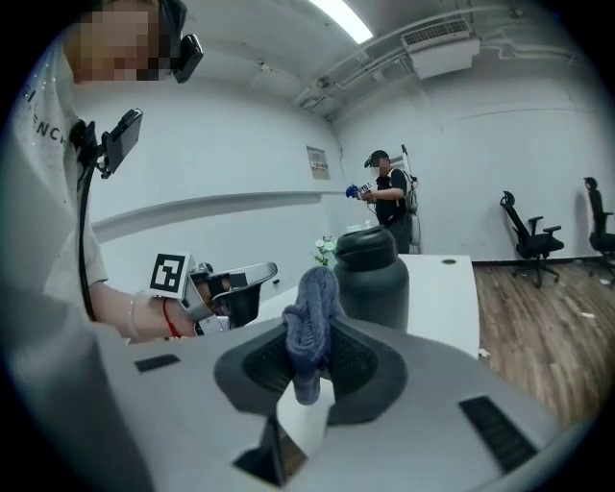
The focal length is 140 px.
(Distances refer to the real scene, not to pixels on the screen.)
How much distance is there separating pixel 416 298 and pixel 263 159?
194.4 cm

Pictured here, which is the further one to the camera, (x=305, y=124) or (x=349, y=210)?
(x=349, y=210)

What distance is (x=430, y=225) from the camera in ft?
6.075

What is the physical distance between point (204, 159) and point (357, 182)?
245.4 cm

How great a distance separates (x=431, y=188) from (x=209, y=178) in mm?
2873

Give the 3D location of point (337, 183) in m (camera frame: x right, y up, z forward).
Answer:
(0.516, 1.129, 2.570)

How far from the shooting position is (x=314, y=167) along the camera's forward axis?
218.9 centimetres

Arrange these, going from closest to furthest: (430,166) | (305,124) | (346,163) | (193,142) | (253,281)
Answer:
1. (253,281)
2. (193,142)
3. (430,166)
4. (305,124)
5. (346,163)

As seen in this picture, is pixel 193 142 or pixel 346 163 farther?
pixel 346 163

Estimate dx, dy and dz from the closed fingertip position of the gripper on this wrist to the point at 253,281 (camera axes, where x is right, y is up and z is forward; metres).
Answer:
(-0.077, -0.003, 0.097)

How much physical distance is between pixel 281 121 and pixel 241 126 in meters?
0.672

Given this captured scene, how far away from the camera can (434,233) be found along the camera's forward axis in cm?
183.5

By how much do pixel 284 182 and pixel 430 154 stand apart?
7.192ft

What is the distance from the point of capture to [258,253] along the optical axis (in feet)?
5.440

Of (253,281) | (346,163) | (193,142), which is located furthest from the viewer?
(346,163)

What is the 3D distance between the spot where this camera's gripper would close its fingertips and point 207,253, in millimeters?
1568

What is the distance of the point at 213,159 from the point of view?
121.3 cm

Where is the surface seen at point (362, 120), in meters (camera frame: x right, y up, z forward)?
(0.981, 2.295, 2.144)

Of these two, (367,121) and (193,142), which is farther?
(367,121)

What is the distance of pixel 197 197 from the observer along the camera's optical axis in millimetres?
1126

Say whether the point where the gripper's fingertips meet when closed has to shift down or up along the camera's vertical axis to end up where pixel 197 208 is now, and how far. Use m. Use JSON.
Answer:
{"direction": "up", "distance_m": 0.411}

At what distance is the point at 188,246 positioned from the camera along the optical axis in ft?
3.839

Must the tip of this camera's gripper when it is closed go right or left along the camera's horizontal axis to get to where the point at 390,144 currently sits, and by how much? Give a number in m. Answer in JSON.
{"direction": "right", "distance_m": 1.347}

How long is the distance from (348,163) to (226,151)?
2.209 metres

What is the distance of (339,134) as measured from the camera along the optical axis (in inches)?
100.78

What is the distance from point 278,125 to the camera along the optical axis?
5.692ft

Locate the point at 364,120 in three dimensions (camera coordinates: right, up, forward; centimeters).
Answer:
(101.0, 227.8, 212.1)
